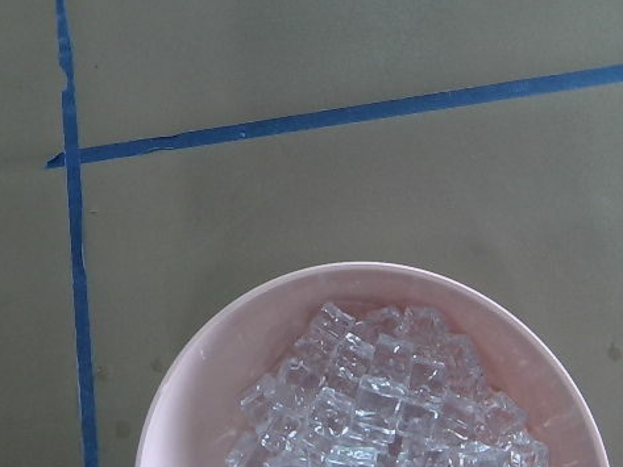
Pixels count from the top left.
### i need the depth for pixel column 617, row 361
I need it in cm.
33.8

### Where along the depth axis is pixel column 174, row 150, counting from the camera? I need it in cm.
38.8

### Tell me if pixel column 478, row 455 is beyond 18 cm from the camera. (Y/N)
Y

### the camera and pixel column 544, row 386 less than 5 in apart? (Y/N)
N

